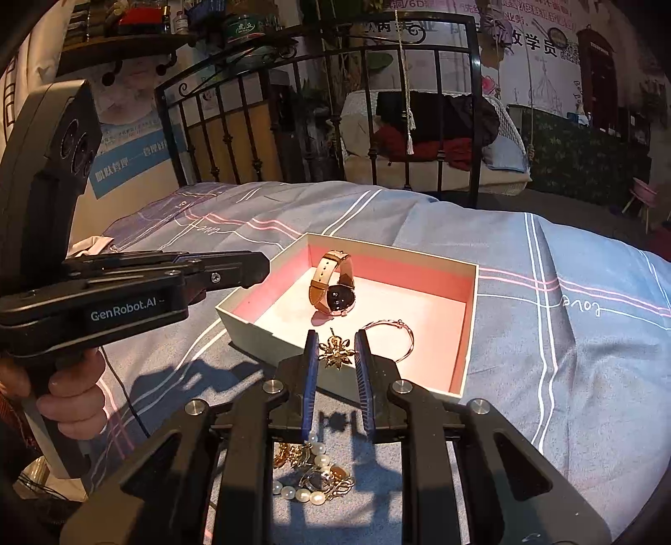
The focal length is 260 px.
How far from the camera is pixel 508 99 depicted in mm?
1578

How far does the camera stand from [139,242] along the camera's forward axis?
460mm

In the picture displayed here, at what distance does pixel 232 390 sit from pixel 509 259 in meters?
0.352

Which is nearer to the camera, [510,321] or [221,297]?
[510,321]

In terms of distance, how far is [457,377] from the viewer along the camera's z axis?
149 mm

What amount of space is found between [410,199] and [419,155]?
2.937ft

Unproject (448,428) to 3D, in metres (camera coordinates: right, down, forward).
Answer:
(0.035, 0.047, 0.062)

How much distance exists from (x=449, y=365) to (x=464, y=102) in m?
1.669

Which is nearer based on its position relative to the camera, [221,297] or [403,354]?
[403,354]

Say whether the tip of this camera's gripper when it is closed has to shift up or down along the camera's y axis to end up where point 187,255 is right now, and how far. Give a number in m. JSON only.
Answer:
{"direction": "up", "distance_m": 0.046}

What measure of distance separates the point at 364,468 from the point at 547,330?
0.706 feet

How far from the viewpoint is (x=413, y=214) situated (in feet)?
1.292

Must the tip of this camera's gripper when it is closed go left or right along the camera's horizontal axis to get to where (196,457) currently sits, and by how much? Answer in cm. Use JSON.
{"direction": "left", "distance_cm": 3.6}

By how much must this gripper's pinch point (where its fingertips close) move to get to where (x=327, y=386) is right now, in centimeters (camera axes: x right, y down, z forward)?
(-0.6, 5.0, 5.0)

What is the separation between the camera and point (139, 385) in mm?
177

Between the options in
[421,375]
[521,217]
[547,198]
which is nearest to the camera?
[421,375]

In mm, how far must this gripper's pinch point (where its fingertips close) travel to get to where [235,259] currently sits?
69

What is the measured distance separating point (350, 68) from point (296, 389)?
2174mm

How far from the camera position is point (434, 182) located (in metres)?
1.183

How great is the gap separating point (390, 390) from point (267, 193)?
1.772 feet

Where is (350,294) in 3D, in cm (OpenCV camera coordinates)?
(1.7, 2.3, 26.3)

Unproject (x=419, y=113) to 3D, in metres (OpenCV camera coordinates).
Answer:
(0.498, -0.923, 1.251)

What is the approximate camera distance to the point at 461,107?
3.848ft

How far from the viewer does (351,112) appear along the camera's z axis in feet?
4.662

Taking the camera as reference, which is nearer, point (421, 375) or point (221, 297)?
point (421, 375)

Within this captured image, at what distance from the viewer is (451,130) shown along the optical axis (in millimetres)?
1187

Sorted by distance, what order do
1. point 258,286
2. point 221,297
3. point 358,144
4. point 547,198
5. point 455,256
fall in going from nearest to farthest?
point 258,286
point 221,297
point 455,256
point 358,144
point 547,198
